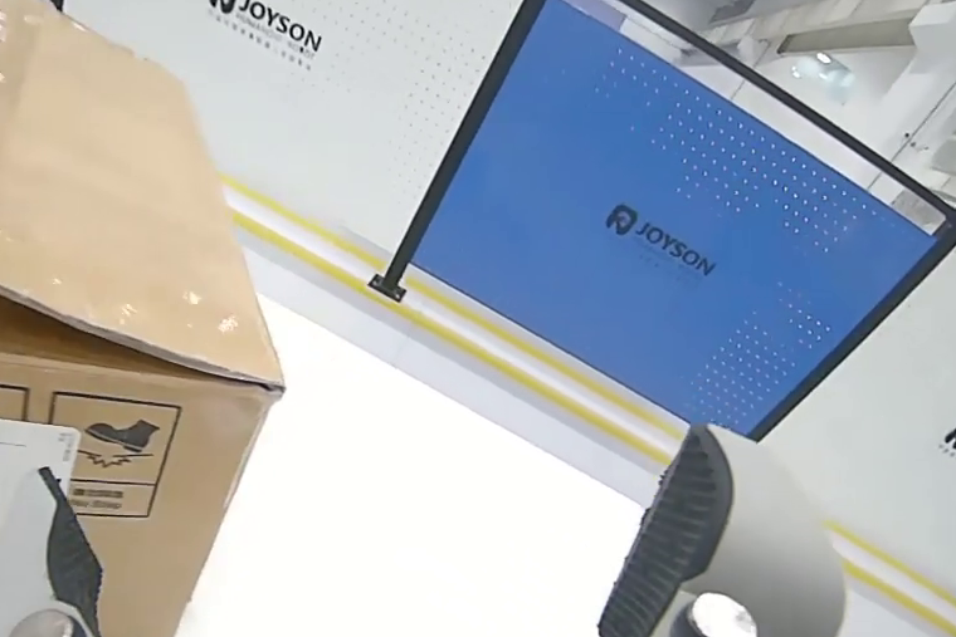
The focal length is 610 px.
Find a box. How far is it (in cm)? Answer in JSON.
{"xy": [9, 250], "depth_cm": 17.0}
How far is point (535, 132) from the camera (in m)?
1.97
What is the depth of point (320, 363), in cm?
51.2
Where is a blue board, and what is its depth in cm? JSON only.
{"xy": [618, 209], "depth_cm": 201.6}
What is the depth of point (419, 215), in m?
2.19
